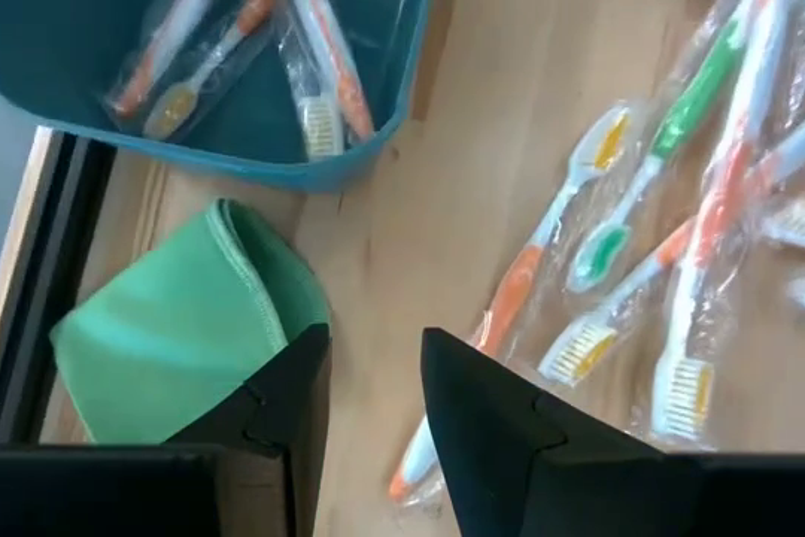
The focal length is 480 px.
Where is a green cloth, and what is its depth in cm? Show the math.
Location: (199, 313)
Endpoints: (76, 408), (288, 248)
Size in the image = sqrt((288 - 76)**2 + (408 - 248)**2) = 266 px
Actual size ~ 11.3 cm
Depth = focal length * actual size / size in the image = 480 * 11.3 / 266 = 20.4 cm
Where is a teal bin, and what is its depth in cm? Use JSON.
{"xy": [52, 45], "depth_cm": 17.5}
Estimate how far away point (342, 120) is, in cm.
20.1
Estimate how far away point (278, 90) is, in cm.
21.5
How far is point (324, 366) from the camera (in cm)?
8.7
